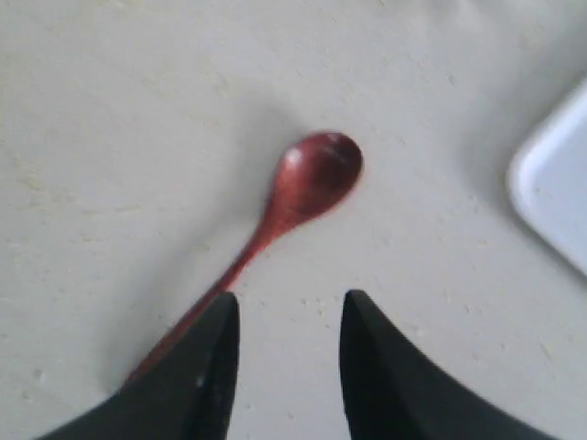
Camera distance of the surface at 369,339 in meters?
About 0.093 m.
distance camera the surface at 281,400
Use meters.
About 0.251 m.
How distant is the surface at 199,416 from the surface at 281,400 in meters?
About 0.191 m.
What's the depth of the surface at 199,416 in this frame in meters?
About 0.072 m.
